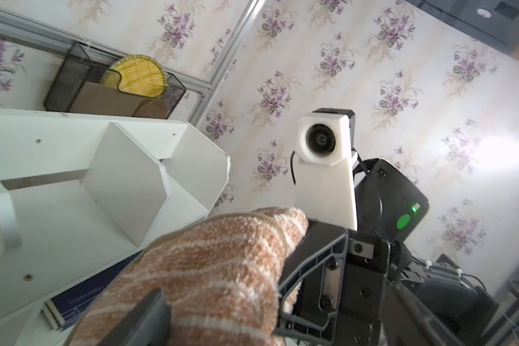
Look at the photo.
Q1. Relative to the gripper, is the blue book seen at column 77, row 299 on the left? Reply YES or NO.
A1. YES

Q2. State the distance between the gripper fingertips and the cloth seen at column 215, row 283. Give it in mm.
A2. ~24 mm

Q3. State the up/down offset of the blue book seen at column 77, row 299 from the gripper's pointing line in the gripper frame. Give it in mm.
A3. Down: 250 mm

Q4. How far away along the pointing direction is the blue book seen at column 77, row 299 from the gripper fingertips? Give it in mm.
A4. ~174 mm

